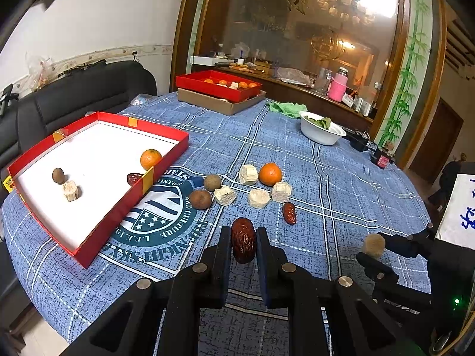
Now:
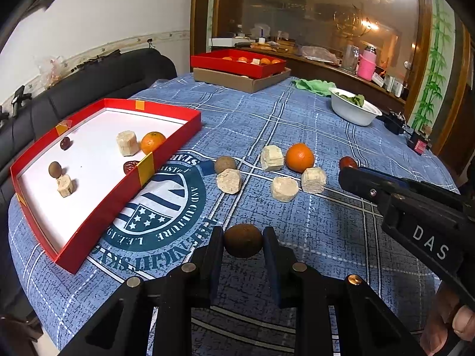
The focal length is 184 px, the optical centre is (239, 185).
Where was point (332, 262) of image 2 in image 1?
[298, 252]
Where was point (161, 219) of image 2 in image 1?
[163, 222]
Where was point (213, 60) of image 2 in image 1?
[196, 82]
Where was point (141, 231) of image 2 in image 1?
[146, 231]
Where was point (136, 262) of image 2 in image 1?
[145, 255]
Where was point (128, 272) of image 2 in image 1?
[139, 263]
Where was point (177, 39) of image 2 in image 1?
[160, 53]
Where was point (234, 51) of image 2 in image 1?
[214, 72]
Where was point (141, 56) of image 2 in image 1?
[125, 69]
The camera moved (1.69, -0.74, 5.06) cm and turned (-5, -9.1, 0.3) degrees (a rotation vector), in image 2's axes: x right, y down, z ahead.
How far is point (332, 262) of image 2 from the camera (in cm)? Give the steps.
In image 1: (298, 252)
Lens distortion: too large to triangulate
Depth by eye ≈ 13.3 cm
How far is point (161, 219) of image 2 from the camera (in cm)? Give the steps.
In image 1: (163, 222)
Lens distortion: too large to triangulate
Depth by eye ≈ 15.4 cm
